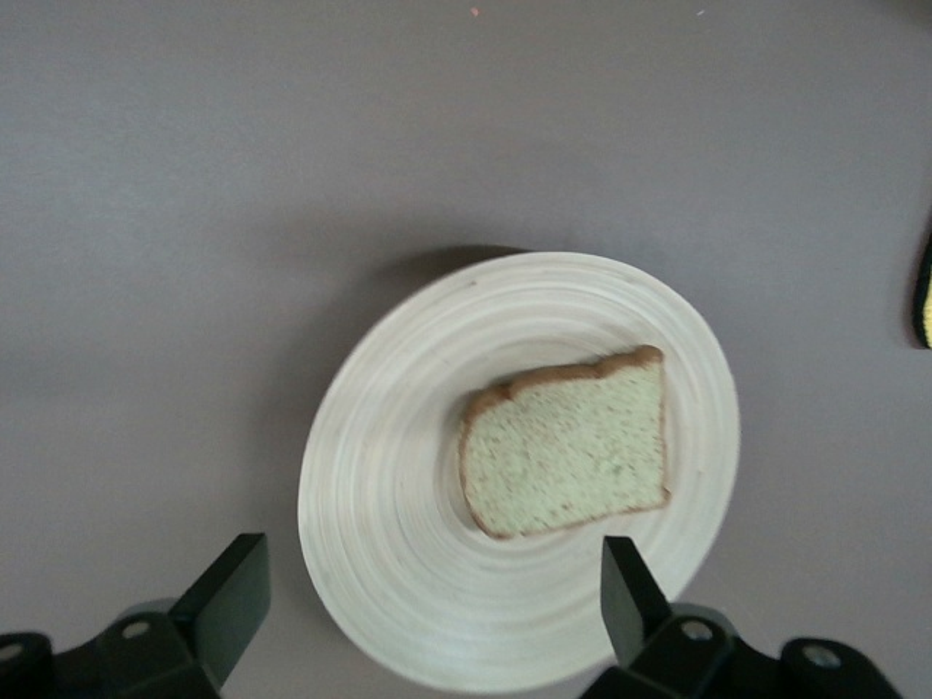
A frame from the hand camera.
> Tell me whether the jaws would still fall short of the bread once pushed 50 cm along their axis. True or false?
False.
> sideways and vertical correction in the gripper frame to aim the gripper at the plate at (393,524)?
Left by 3.9 cm, down by 6.4 cm.
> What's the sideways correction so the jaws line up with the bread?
Right by 7.3 cm.
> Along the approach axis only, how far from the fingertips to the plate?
19.3 cm.
